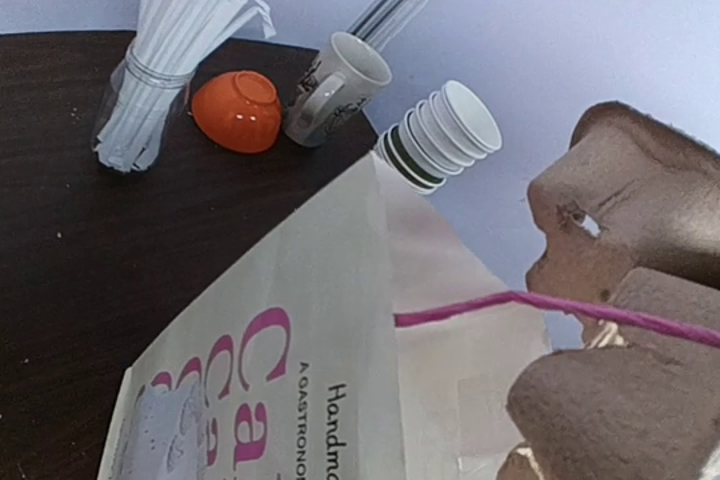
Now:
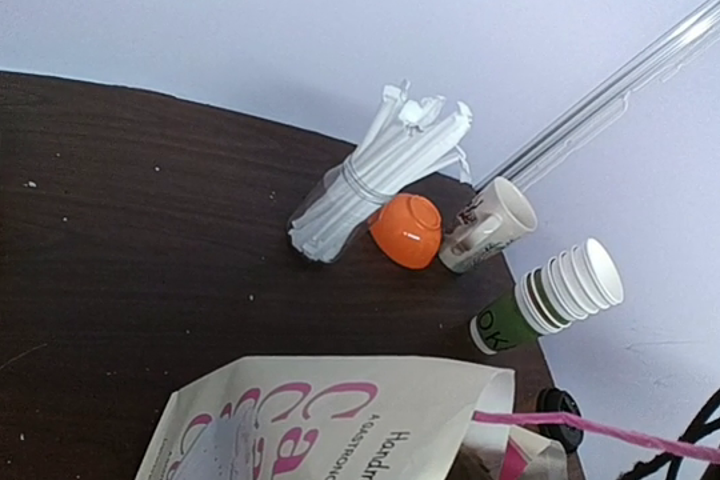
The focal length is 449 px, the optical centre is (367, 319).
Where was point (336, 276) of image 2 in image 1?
[158, 183]
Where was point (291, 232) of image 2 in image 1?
[97, 148]
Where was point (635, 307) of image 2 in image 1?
[524, 148]
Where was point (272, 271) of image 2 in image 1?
[80, 198]
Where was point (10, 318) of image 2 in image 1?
out of view
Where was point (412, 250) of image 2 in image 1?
[250, 132]
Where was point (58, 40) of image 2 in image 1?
out of view
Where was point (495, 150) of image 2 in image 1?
[342, 8]
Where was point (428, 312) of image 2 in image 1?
[278, 198]
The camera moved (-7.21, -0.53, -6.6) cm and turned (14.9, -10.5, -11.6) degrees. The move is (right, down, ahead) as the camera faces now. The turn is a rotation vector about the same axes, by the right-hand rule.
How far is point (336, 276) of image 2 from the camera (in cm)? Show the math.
Same point in image 1: (158, 183)
Lens distortion: too large to triangulate
Depth: about 51.8 cm
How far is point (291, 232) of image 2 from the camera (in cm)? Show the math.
Same point in image 1: (97, 148)
Lens distortion: too large to triangulate
Depth: about 49.0 cm
